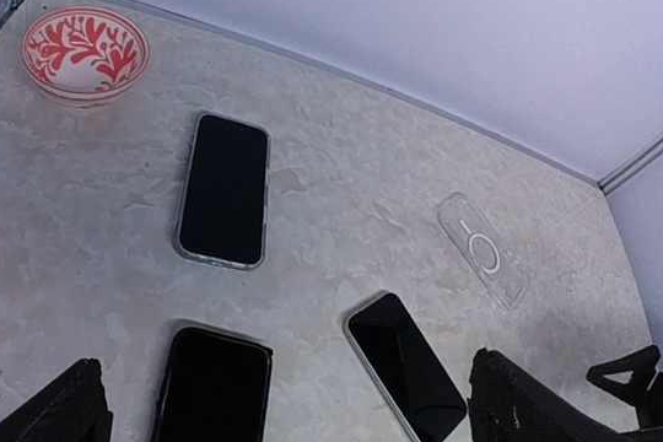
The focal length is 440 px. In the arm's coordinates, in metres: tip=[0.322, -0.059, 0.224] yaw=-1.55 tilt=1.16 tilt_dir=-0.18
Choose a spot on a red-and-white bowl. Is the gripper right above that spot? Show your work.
Red-and-white bowl: at (82, 53)
Spot straight below the gripper: (157, 427)
Gap right in the picture ~ -0.125 m
Gap up in the picture ~ 0.307 m
Picture right, in the arm's axes = (cos(yaw), sin(yaw)) = (cos(-1.55), sin(-1.55)) = (0.021, -1.000)
Picture up, in the arm's axes = (-sin(yaw), cos(yaw)) = (1.000, 0.021)
Move = gap right * picture right + gap up * picture up = -0.125 * (0.021, -1.000) + 0.307 * (1.000, 0.021) = (0.304, 0.131) m
Goal = tip + move = (0.322, -0.059) + (0.304, 0.131) = (0.626, 0.072) m
Length of the move = sqrt(0.304**2 + 0.131**2) = 0.331 m
Lined up (within 0.02 m)? 0.331 >= 0.02, so no
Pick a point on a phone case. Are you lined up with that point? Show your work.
Phone case: at (181, 249)
Spot straight below the gripper: (157, 427)
Gap right in the picture ~ 0.005 m
Gap up in the picture ~ 0.137 m
Picture right, in the arm's axes = (cos(yaw), sin(yaw)) = (cos(-1.55), sin(-1.55)) = (0.021, -1.000)
Picture up, in the arm's axes = (-sin(yaw), cos(yaw)) = (1.000, 0.021)
Move = gap right * picture right + gap up * picture up = 0.005 * (0.021, -1.000) + 0.137 * (1.000, 0.021) = (0.137, -0.002) m
Goal = tip + move = (0.322, -0.059) + (0.137, -0.002) = (0.459, -0.061) m
Length of the move = sqrt(0.137**2 + (-0.002)**2) = 0.137 m
Lined up (within 0.02 m)? 0.137 >= 0.02, so no
